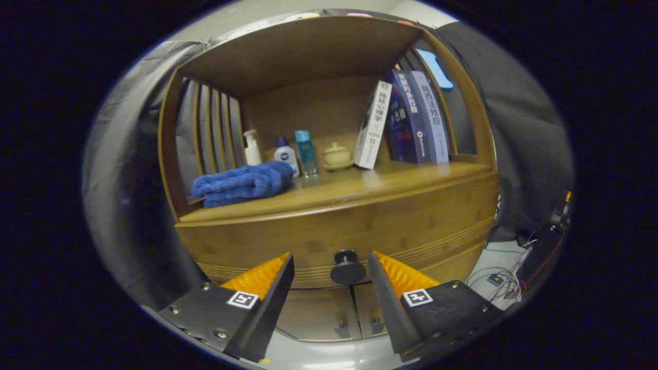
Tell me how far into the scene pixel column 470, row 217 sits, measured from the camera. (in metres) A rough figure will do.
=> 0.20m
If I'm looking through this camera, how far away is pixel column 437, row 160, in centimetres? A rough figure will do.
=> 30cm
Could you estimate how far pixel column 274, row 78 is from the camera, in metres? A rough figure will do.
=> 0.38m
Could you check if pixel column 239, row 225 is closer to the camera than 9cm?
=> No
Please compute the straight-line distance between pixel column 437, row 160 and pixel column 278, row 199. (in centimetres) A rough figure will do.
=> 32cm
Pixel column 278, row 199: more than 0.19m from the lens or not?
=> Yes
